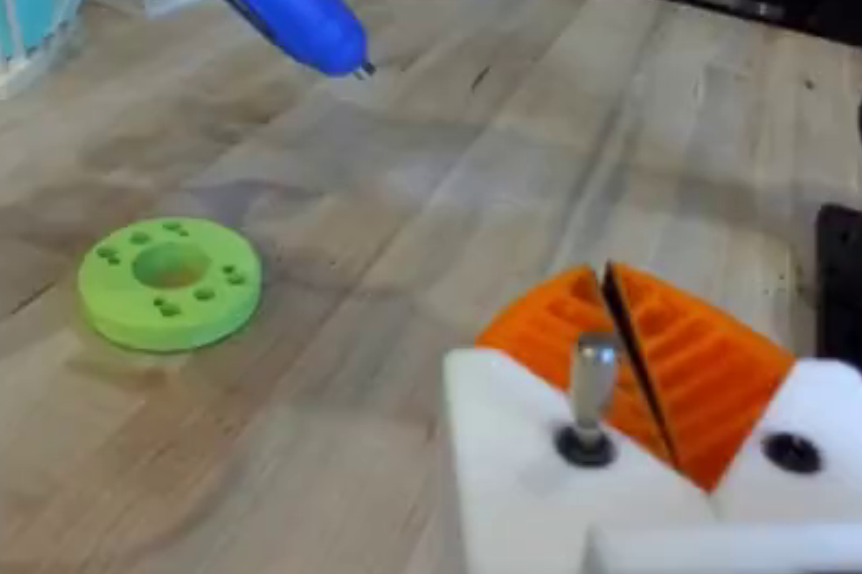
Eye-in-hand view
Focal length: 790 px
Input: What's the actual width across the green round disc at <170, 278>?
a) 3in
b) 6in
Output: a)
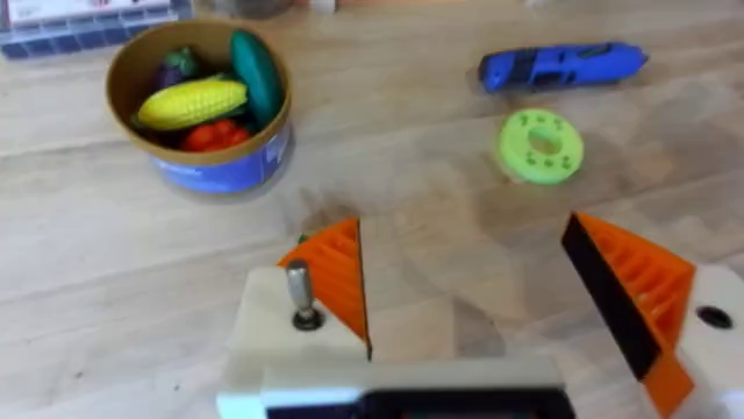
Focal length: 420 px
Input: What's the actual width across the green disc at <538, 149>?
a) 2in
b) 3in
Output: b)
